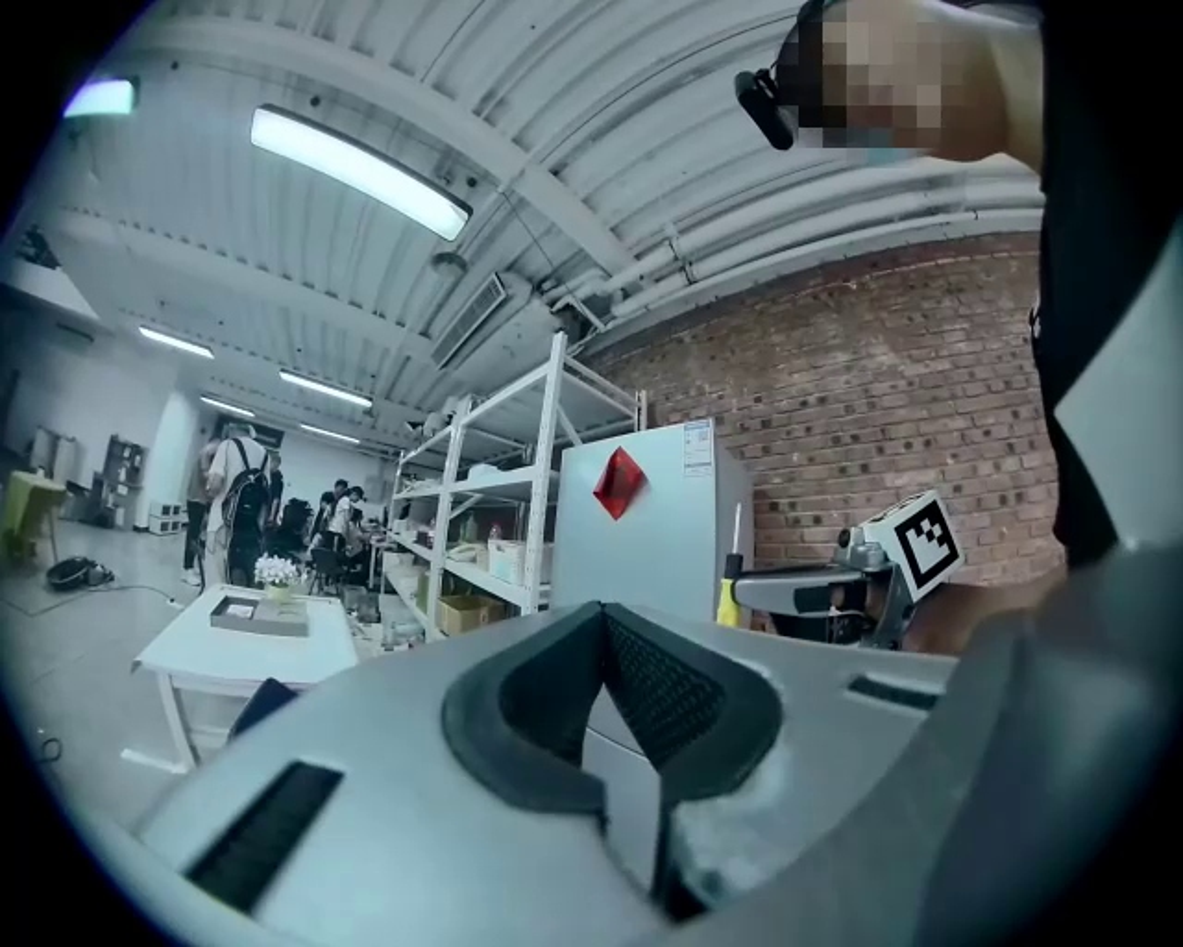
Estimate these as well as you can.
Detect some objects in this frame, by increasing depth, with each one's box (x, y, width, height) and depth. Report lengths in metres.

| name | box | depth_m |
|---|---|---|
| white refrigerator | [551, 420, 201, 201] | 0.622 |
| red paper decoration | [593, 448, 52, 72] | 0.737 |
| white metal shelf | [390, 333, 257, 300] | 0.995 |
| cardboard box | [436, 596, 69, 38] | 1.177 |

